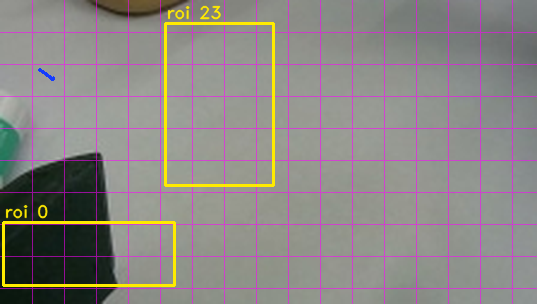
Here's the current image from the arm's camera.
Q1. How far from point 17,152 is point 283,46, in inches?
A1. 5.7

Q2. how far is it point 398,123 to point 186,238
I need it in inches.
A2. 4.7

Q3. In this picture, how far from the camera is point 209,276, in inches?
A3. 7.3

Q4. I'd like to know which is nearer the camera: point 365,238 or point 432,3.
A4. point 365,238

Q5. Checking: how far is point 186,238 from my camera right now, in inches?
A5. 7.7

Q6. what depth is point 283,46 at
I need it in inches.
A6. 11.4

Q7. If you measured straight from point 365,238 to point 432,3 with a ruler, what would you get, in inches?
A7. 8.1

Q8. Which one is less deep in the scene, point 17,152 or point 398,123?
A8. point 17,152

